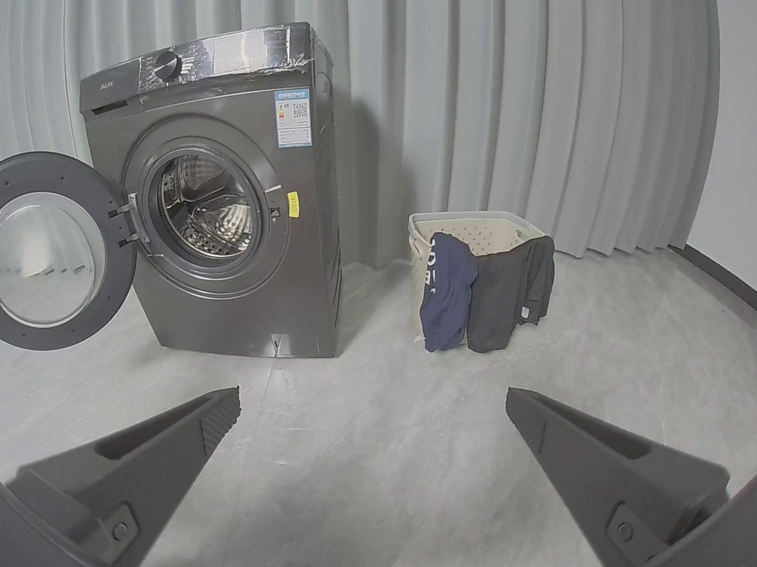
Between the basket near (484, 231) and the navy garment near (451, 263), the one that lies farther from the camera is the basket.
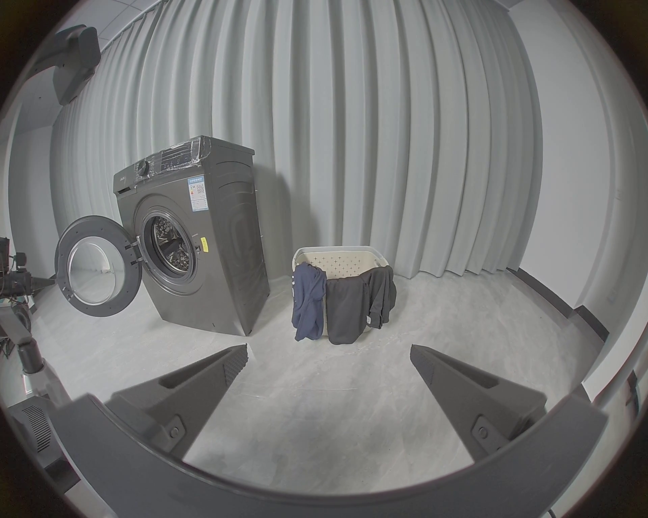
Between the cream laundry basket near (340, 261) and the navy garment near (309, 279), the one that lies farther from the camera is the cream laundry basket.
